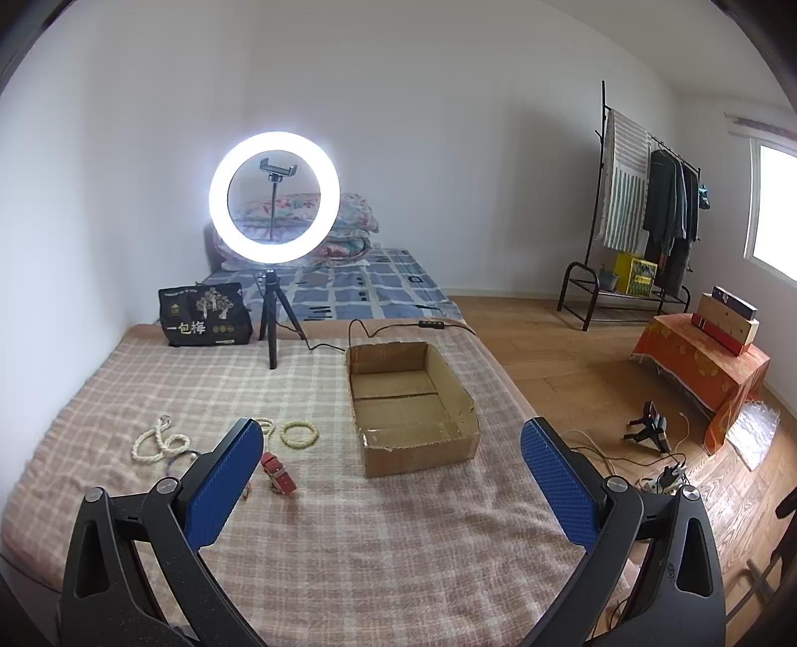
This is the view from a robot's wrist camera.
- To find the black metal rack at pixel (591, 286) in a copy of this photo rotated 180 degrees, should you look on the right or left?
- Left
- Pulling the black metal rack at pixel (591, 286) to centre it in the picture: is the trailing edge its right or left side?
- Right
